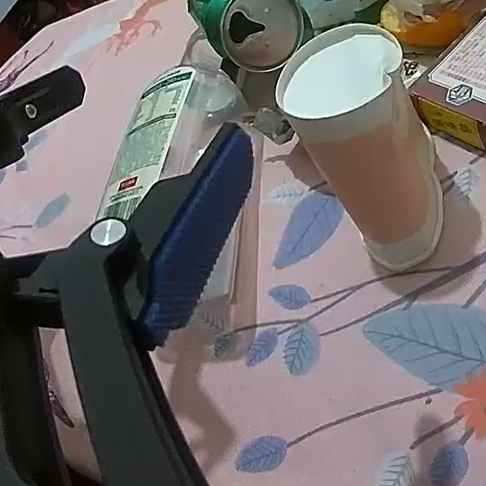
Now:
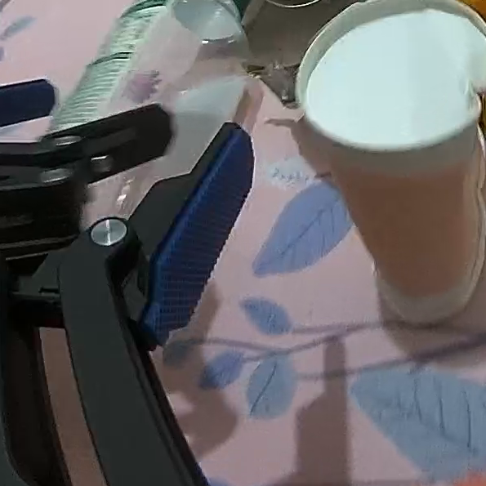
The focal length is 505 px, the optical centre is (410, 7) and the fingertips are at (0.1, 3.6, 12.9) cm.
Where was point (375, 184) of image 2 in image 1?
[331, 149]
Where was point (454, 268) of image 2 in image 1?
[415, 216]
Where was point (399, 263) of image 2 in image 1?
[372, 221]
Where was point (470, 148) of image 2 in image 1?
[391, 107]
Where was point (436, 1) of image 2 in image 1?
[362, 29]
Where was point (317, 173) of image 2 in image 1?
[310, 187]
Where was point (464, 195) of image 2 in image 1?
[403, 154]
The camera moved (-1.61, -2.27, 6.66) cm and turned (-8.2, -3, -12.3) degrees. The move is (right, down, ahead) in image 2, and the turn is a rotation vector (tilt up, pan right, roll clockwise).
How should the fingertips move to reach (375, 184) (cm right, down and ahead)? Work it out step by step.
Same point in image 1: (331, 149)
Lens distortion: small
Without the rotation = (331, 149) rotated by (8.2, 3, 12.3) degrees = (340, 57)
Parallax in y = 57 - 184 = -127 px
Pixels from centre = 57 - 7 = 50 px
Depth = (focal length * move down - pixels from centre * move ahead) / parallax = (505 * (-2.27) - 50 * 6.66) / (-127) = (-1146.35 - 333) / (-127) = -1479.35 / (-127) = 11.6 cm
Right of the camera ≈ -0.9 cm
Down from the camera ≈ 4.3 cm
From the fingertips = (right, down, depth) - fingertips = (-0.9, 4.3, 11.6) - (0.1, 3.6, 12.9) = (-1.0, 0.7, -1.3) cm
Is that point where the fingertips would close? yes
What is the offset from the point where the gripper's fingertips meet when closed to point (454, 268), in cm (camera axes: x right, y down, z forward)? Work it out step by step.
Same point in image 1: (415, 216)
Lens distortion: too large to triangulate
Depth ≈ 13.2 cm
Right of the camera ≈ 1.3 cm
Down from the camera ≈ 7.6 cm
From the fingertips = (right, down, depth) - fingertips = (1.3, 7.6, 13.2) - (0.1, 3.6, 12.9) = (1.2, 4.0, 0.3) cm
Is that point where the fingertips would close? no
